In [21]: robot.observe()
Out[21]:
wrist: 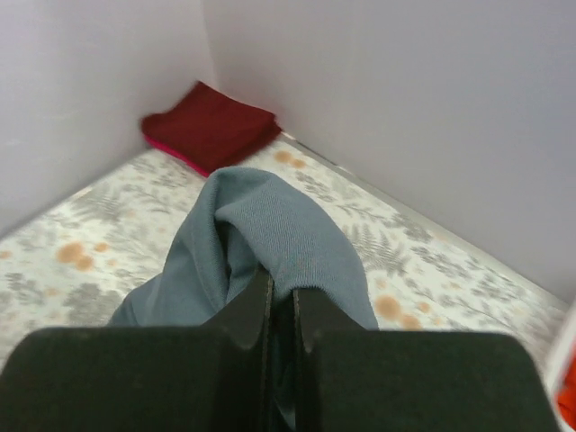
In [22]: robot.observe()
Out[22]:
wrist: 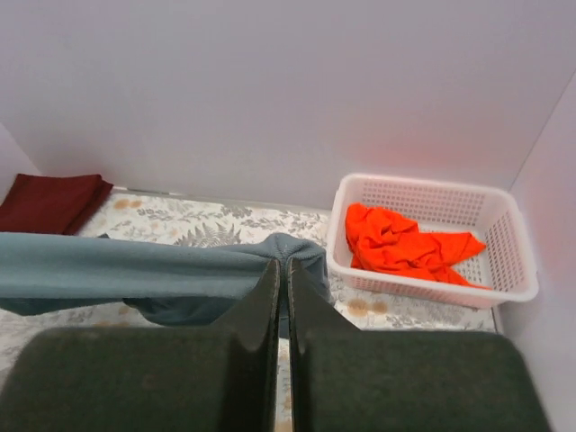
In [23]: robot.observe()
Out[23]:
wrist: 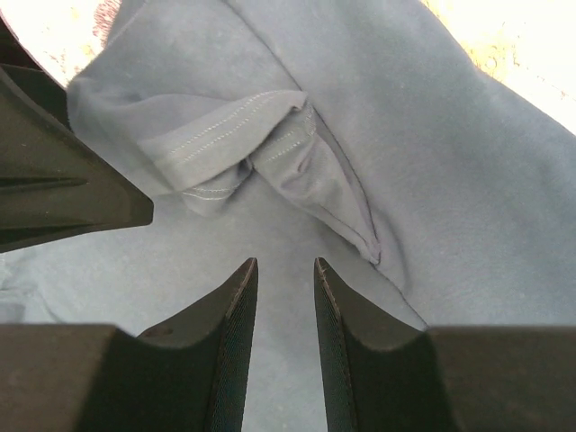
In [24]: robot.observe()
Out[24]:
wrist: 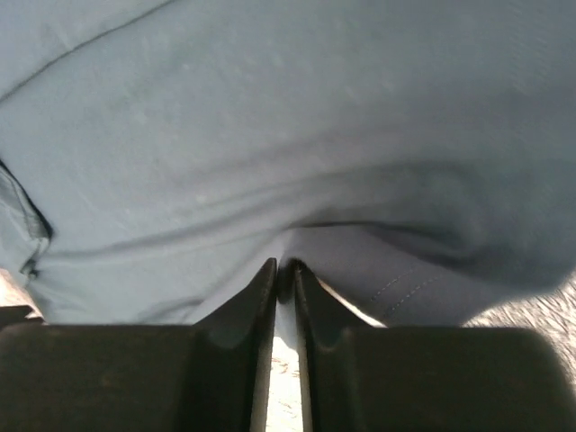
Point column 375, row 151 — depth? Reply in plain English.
The camera is 0.140 m from point column 375, row 151.
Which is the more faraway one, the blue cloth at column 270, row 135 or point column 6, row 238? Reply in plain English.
Point column 6, row 238 sits farther back.
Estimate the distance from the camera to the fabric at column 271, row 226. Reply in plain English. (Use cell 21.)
Approximately 0.130 m.
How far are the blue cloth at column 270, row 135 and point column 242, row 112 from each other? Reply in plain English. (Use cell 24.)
Looks like 0.017 m.
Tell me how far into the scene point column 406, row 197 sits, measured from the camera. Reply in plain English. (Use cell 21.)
About 0.685 m.
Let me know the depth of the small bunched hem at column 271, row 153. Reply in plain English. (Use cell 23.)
That's 0.173 m.
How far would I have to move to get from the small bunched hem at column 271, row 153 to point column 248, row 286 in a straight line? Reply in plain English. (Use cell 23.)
0.080 m or so.
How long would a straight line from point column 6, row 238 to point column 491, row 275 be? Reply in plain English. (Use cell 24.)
Roughly 0.443 m in a straight line.
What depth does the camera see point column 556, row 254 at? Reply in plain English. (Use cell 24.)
It's about 0.125 m away.
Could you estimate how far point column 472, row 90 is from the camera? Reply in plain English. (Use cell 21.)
Depth: 0.479 m.
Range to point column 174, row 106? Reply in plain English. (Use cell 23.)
Its depth is about 0.198 m.
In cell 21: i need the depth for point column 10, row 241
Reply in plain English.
Somewhere near 0.649 m.
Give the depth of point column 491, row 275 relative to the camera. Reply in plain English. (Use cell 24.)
Maybe 0.142 m.
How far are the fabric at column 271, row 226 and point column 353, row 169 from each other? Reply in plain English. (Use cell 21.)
Just about 0.638 m.
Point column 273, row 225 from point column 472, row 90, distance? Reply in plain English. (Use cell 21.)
About 0.469 m, straight-line.
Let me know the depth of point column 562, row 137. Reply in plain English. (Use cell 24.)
Roughly 0.107 m.
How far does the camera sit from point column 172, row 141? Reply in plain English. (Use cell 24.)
I'd say 0.191 m.
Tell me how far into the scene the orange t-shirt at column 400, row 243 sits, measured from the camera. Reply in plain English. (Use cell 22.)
The camera is 0.706 m from the orange t-shirt at column 400, row 243.
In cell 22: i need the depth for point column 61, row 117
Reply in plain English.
It's roughly 0.828 m from the lens.
